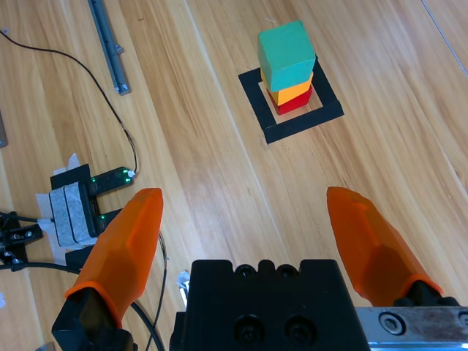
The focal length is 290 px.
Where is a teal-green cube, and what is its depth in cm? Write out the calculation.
Position in the image: (287, 53)
Opposite edges: (277, 27), (296, 84)
Size in the image = √((296 - 277)² + (84 - 27)²) = 60 px
Actual size ≈ 5.4 cm
Depth = focal length · actual size / size in the image = 290 · 5.4 / 60 = 26.1 cm
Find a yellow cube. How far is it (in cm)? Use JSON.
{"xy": [281, 96], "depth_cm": 30.2}
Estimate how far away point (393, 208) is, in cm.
33.2
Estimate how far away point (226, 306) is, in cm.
6.9
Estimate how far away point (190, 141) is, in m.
0.369
